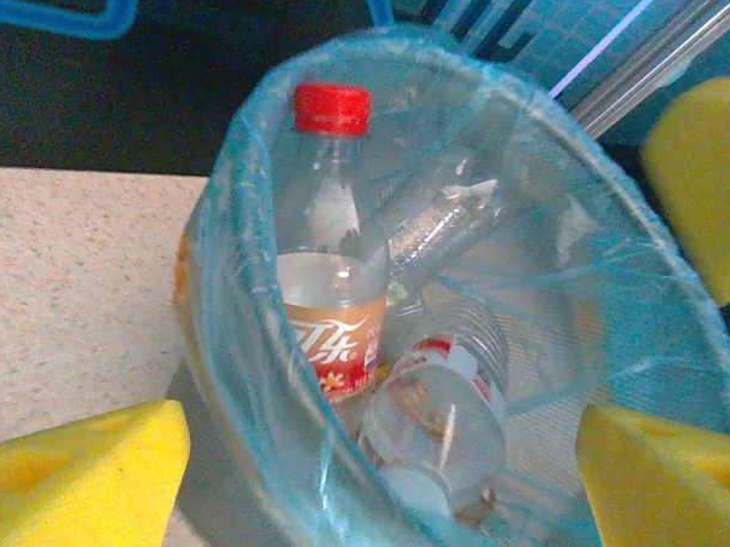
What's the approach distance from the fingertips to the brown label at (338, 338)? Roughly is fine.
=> 9 cm.
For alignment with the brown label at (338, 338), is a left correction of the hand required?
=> Yes.
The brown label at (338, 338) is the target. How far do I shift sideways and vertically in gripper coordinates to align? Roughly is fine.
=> Left 2 cm and down 5 cm.
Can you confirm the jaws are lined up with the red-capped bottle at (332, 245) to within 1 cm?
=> No.
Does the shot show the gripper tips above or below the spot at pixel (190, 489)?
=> Above.
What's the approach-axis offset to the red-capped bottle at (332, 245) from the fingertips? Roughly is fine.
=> 11 cm.
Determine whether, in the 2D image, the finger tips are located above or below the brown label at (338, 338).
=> Below.
